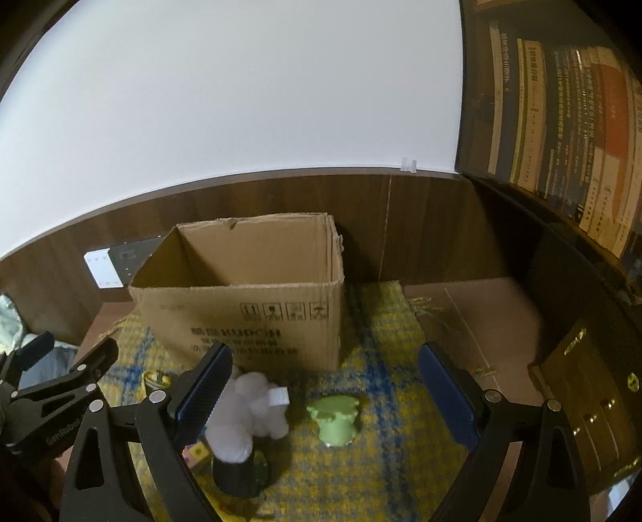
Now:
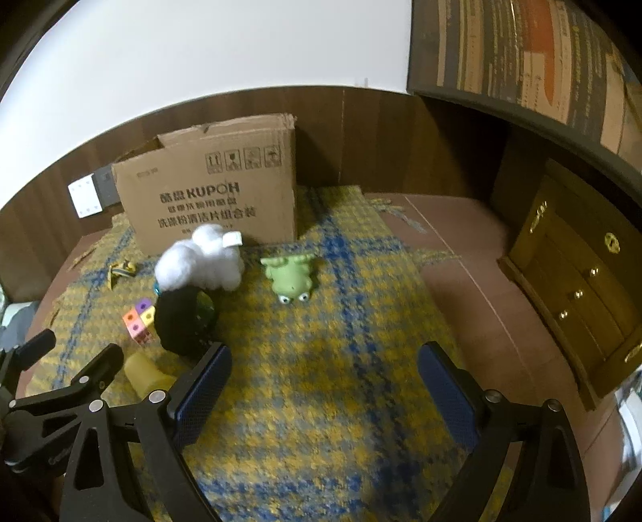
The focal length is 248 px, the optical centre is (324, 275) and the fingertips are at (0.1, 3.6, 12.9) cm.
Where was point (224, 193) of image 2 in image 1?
[264, 337]
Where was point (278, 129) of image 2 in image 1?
[326, 285]
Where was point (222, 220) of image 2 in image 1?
[261, 354]
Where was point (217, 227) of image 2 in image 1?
[261, 379]
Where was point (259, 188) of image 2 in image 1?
[303, 334]
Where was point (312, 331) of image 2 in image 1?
[355, 475]
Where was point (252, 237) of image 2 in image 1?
[293, 367]
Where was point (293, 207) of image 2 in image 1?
[339, 348]
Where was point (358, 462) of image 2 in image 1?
out of view
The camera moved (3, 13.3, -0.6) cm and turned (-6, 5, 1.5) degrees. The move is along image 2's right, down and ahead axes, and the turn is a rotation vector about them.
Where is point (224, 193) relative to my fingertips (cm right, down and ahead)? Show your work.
Same point in image 1: (264, 337)
Lens distortion: too large to triangulate
Depth by eye ≈ 25.4 cm
Right of the camera ≈ -11.3 cm
Down from the camera ≈ -9.3 cm
Offset = (right, down, depth) - fingertips = (-11.3, -9.3, 25.4) - (0.1, 3.6, 12.9) = (-11.4, -12.9, 12.5) cm
Would the fingertips close on that exact spot? no
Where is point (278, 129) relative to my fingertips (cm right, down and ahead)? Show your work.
Same point in image 1: (326, 285)
Lens distortion: too large to triangulate
Depth by eye ≈ 21.5 cm
Right of the camera ≈ -4.6 cm
Down from the camera ≈ -14.7 cm
Offset = (right, down, depth) - fingertips = (-4.6, -14.7, 21.5) - (0.1, 3.6, 12.9) = (-4.7, -18.3, 8.6) cm
Would the fingertips close on that exact spot? no
